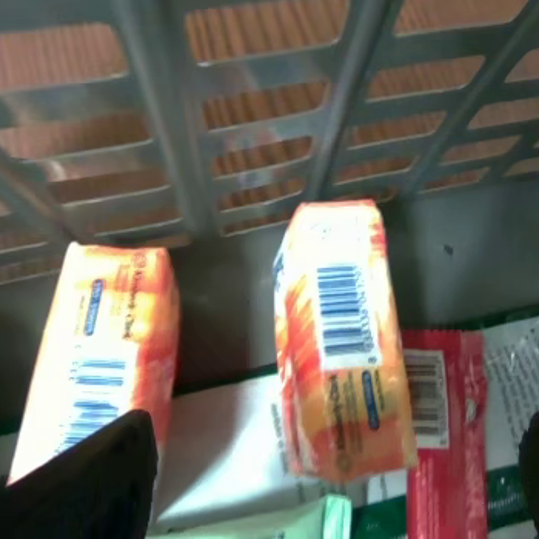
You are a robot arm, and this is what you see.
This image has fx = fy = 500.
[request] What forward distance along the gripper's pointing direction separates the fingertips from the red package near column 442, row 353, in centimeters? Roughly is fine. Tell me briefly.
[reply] 8 centimeters from the fingertips.
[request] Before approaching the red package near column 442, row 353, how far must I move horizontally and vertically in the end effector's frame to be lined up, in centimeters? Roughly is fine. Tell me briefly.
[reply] It's 4 centimeters to the right and 4 centimeters down.
